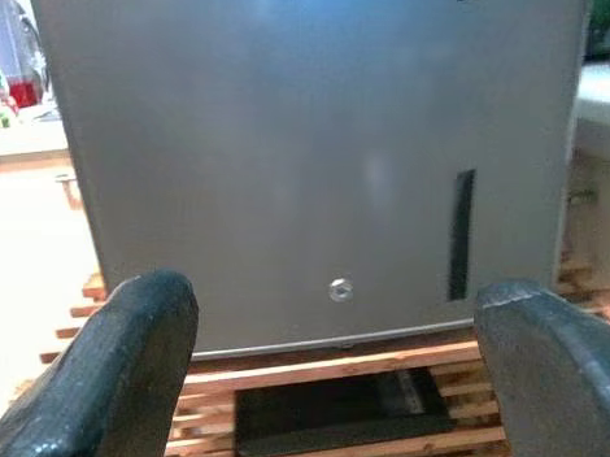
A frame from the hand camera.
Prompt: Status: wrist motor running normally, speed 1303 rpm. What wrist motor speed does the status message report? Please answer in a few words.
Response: 1303 rpm

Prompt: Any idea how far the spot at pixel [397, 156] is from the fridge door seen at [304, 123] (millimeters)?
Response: They're about 78mm apart.

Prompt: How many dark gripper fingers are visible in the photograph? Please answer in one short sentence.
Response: Two dark gripper fingers are visible.

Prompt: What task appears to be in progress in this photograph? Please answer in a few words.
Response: Approaching a grey panel

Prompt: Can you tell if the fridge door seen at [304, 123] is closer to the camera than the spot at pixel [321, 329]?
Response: yes

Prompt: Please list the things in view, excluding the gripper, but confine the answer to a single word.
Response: Panel

